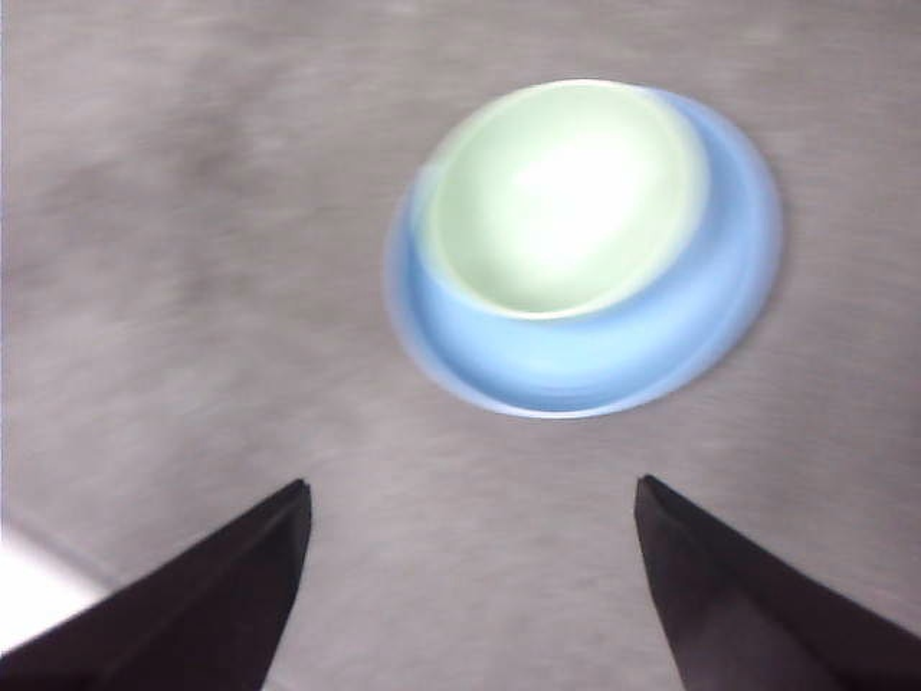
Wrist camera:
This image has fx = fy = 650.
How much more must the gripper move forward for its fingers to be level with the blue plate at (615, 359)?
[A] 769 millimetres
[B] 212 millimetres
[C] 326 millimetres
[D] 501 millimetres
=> B
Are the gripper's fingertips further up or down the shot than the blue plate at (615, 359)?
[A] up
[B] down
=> B
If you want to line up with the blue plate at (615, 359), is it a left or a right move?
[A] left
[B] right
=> B
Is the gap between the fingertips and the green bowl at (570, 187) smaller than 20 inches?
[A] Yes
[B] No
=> A
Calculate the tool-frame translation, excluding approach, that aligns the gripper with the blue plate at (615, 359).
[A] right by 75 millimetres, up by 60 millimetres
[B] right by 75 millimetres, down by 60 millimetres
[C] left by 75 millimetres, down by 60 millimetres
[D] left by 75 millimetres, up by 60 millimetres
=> B
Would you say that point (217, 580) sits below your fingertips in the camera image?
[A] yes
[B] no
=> A
